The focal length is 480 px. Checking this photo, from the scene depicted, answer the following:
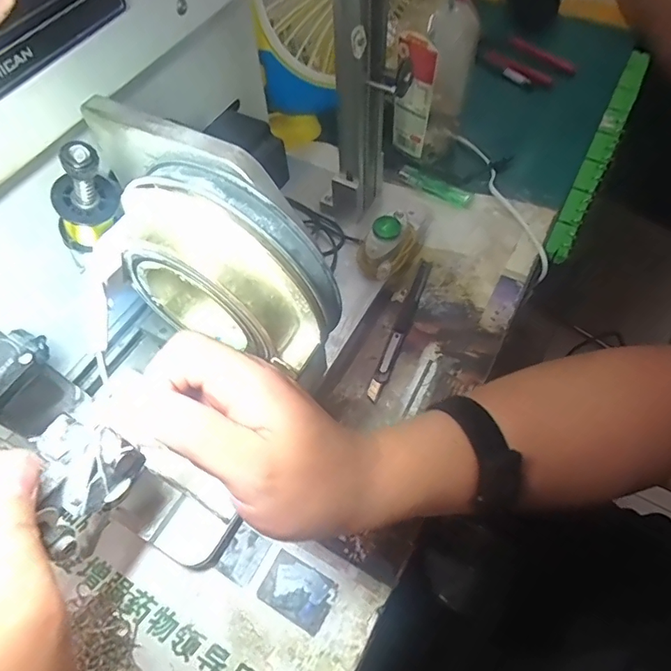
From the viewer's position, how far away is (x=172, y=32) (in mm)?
278

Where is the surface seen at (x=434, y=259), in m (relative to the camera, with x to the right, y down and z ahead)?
(0.090, -0.068, 0.432)

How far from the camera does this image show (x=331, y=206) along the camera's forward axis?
1.424 ft

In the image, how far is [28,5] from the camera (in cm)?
20.3

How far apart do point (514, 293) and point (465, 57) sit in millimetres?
222

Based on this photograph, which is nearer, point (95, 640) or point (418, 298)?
point (95, 640)

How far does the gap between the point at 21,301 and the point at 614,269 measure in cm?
116.3

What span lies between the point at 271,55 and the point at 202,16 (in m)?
0.167

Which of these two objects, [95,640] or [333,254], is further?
[333,254]

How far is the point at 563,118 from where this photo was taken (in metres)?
0.548

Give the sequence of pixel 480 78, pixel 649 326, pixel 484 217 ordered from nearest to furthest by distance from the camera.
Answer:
1. pixel 484 217
2. pixel 480 78
3. pixel 649 326

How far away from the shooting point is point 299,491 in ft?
0.680

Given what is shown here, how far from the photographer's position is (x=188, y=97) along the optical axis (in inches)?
12.99

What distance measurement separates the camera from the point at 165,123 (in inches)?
8.53

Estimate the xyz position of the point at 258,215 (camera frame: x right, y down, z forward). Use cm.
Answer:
(-3.3, -5.1, 20.2)

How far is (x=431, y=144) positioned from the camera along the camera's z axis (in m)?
0.481

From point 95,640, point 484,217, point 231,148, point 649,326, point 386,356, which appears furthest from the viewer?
point 649,326

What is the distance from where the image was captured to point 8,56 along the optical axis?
0.663 feet

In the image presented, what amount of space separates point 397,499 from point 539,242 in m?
0.289

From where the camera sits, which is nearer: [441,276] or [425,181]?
[441,276]

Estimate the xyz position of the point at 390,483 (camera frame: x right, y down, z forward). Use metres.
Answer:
(0.027, 0.072, 0.233)

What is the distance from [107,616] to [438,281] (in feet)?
1.124

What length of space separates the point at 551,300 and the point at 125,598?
1213mm
